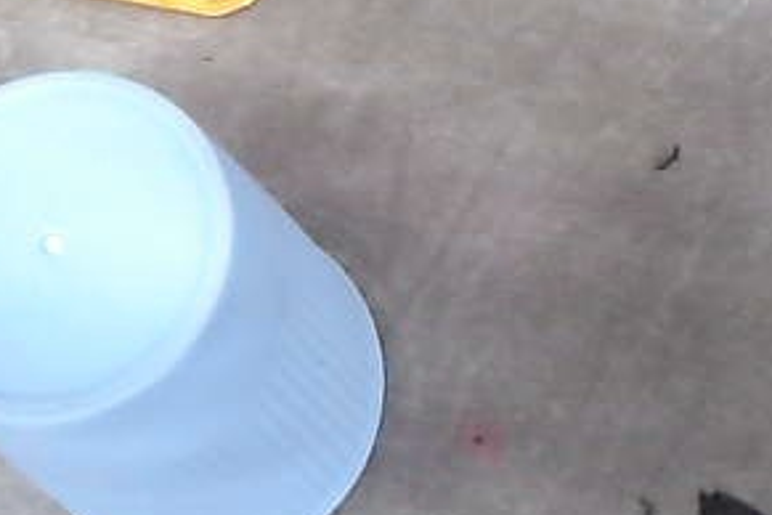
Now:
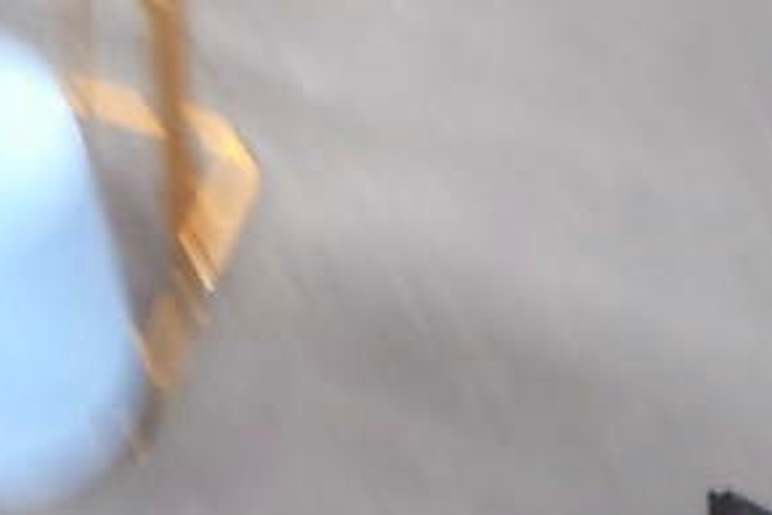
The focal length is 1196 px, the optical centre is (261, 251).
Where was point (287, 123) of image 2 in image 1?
out of view
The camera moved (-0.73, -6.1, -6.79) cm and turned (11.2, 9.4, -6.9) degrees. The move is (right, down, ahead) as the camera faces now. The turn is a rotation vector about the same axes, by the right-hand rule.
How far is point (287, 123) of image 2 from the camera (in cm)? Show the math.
Match in image 1: out of view, so can't triangulate
Depth ≈ 44.0 cm
